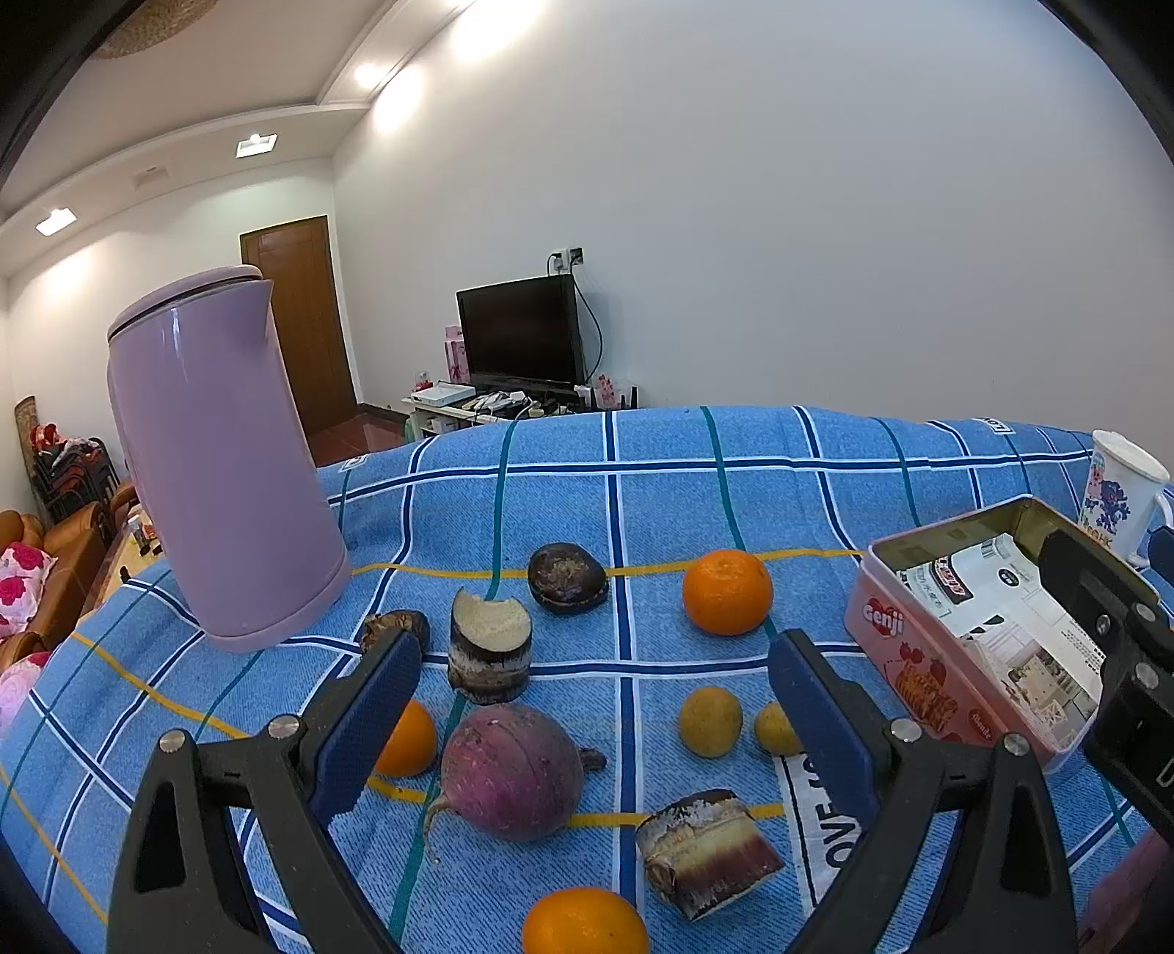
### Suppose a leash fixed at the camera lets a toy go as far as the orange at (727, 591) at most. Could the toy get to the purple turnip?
yes

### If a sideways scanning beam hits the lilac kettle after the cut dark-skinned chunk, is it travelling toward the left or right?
left

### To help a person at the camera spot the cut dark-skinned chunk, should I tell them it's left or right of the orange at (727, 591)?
left

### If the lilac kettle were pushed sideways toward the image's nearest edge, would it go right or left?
left

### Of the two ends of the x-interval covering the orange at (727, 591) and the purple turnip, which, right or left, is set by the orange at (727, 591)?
right

